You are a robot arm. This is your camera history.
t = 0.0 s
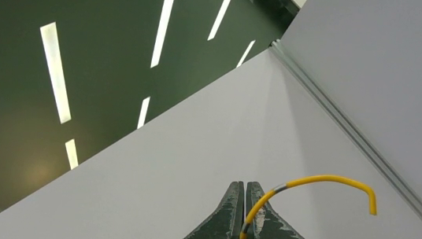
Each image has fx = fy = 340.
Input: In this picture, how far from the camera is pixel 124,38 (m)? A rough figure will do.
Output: about 2.3 m
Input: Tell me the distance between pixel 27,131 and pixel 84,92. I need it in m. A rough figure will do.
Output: about 0.4 m
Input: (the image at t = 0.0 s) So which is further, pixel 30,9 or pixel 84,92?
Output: pixel 84,92
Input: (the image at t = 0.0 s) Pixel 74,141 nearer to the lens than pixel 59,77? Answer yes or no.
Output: no
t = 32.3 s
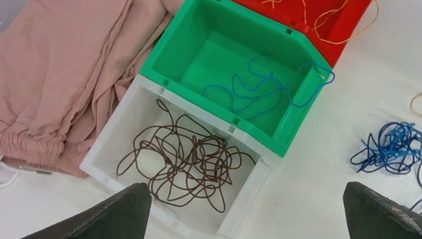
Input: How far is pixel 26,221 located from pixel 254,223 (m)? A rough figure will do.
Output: about 0.3 m
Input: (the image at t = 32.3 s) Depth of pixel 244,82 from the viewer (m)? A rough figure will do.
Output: about 0.4 m
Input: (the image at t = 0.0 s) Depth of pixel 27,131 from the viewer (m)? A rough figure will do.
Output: about 2.3 m
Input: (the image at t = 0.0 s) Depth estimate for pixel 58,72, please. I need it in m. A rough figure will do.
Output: about 2.1 m
